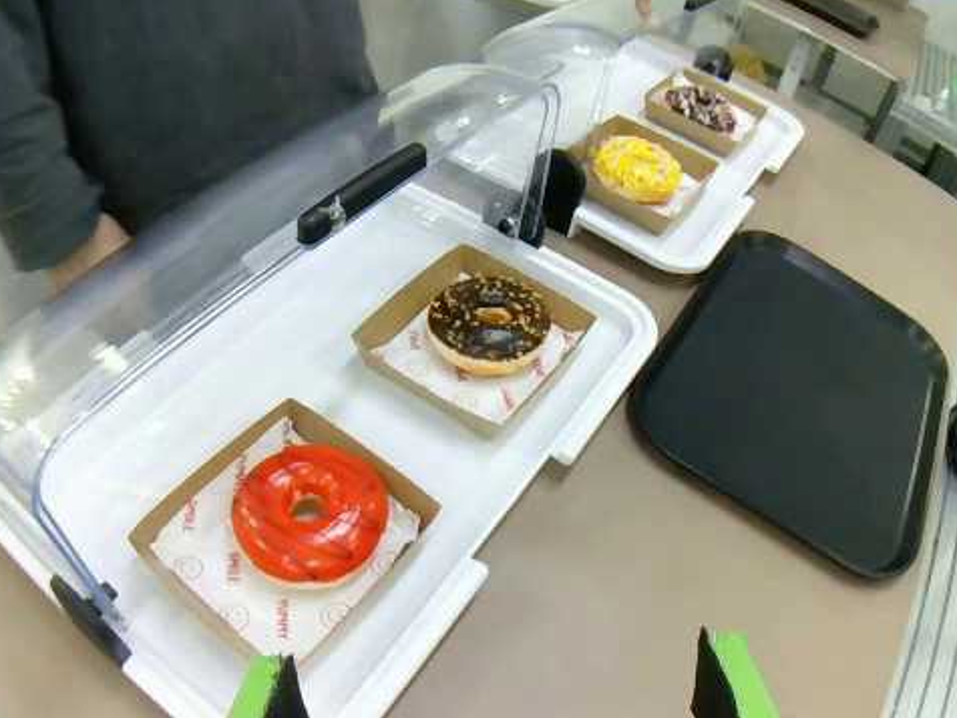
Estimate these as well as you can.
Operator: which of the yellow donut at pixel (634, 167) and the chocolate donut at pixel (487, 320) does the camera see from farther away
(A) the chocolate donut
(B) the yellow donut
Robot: (B) the yellow donut
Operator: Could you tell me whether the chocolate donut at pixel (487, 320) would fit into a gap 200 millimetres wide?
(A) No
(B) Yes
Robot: (B) Yes
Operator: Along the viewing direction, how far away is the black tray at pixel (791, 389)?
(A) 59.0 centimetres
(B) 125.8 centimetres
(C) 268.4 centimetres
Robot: (A) 59.0 centimetres
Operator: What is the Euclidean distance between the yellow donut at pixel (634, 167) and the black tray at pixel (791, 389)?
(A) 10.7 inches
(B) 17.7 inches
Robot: (A) 10.7 inches
